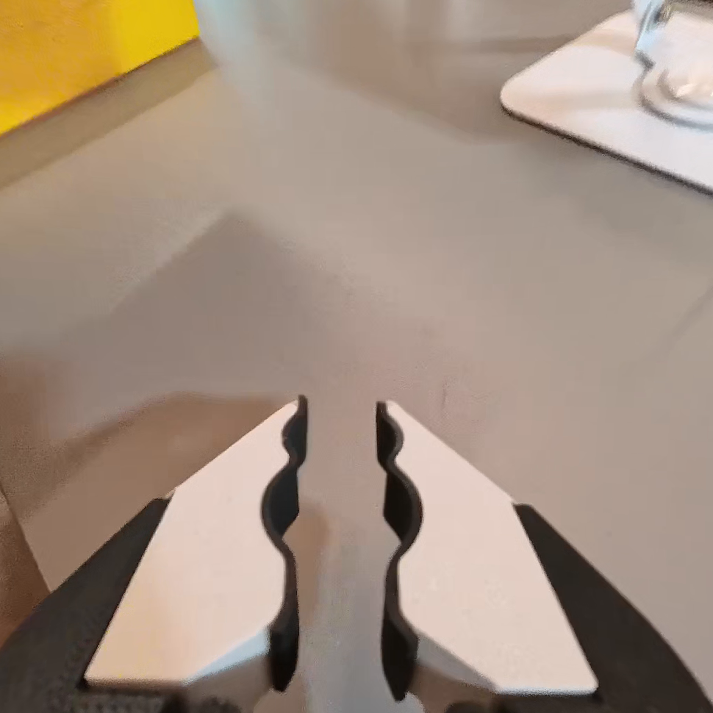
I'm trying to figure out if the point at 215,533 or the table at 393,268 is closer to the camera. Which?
The point at 215,533, by the look of it.
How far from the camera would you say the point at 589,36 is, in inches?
About 16.6 inches from the camera.
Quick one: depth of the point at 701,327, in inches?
Around 9.2 inches.
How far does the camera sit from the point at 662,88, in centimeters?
35.2 centimeters, roughly.
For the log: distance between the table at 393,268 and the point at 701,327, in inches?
Best guess: 5.9 inches.
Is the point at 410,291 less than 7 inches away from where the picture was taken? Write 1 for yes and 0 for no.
0
